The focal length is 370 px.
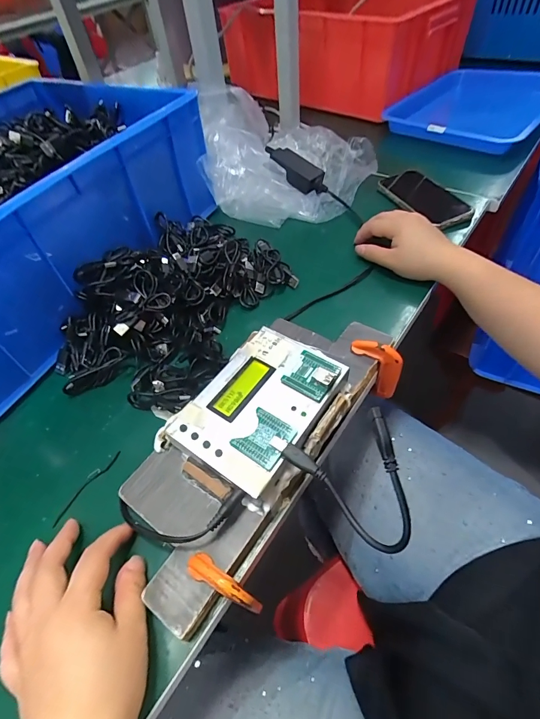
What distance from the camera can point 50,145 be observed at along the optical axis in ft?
1.357

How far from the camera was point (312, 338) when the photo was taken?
0.390 meters

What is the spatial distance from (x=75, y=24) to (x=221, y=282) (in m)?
0.572

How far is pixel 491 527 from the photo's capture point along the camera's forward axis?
38.4cm

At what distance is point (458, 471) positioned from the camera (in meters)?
0.433

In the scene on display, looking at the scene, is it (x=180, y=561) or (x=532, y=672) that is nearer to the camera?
(x=532, y=672)

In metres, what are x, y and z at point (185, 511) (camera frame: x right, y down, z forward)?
(-0.067, 0.121, 0.294)

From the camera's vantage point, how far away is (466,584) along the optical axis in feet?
1.104

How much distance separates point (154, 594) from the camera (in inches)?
10.21

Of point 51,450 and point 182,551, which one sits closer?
point 182,551

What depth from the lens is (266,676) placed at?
0.365 metres

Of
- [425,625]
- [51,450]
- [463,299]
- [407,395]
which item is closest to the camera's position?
[425,625]

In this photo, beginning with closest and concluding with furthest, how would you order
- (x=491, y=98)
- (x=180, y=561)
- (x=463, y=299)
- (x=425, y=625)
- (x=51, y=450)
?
(x=180, y=561) → (x=425, y=625) → (x=51, y=450) → (x=463, y=299) → (x=491, y=98)

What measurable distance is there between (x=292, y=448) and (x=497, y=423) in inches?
34.07

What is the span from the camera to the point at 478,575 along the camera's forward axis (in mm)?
341

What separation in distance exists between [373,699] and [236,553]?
0.627 feet

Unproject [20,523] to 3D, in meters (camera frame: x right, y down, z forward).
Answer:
(-0.217, 0.142, 0.320)

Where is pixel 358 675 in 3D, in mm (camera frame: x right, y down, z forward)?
(85, 302, 351)

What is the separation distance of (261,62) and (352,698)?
100.3 centimetres

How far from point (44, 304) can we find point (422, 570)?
50.9 centimetres

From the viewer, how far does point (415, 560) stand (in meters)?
0.395

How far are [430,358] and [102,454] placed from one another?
0.734 meters

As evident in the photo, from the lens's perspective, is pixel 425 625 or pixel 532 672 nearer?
pixel 532 672
